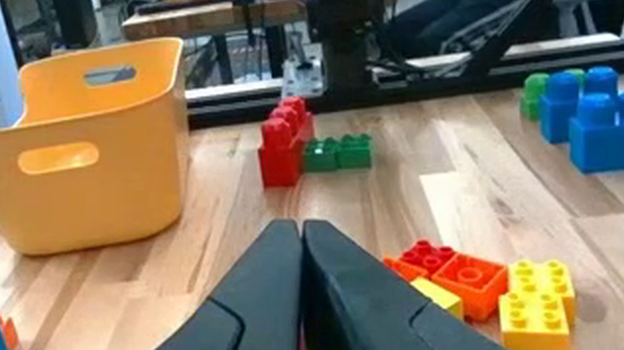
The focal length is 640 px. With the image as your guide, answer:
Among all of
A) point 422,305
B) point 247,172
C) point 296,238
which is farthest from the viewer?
point 247,172

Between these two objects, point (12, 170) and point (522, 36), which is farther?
point (522, 36)

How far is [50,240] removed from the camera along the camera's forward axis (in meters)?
0.501

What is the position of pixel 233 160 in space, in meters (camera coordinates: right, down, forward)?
(-0.083, -0.016, 0.661)

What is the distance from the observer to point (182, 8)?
5.982ft

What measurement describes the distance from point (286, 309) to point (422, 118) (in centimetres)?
64.2

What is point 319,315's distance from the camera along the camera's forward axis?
0.089m

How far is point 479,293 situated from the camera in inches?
14.70

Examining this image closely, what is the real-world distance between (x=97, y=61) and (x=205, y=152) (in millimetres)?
164

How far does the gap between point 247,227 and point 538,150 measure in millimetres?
269

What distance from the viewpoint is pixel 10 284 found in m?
0.484

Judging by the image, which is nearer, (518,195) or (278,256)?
(278,256)

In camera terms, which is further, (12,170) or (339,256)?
(12,170)

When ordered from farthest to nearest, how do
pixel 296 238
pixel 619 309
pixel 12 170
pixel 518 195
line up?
pixel 518 195 → pixel 12 170 → pixel 619 309 → pixel 296 238

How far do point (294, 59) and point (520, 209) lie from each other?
1.759 ft

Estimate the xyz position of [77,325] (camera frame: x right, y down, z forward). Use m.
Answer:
(-0.160, 0.103, 0.426)

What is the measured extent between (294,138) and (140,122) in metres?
0.171

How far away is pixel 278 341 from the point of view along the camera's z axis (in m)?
0.066

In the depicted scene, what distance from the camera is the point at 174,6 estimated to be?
1869 millimetres

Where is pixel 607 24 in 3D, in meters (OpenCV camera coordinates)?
(0.385, -0.199, 0.868)

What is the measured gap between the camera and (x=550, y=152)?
58.3 centimetres

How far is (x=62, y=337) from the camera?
16.38 inches

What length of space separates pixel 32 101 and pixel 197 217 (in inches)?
10.36
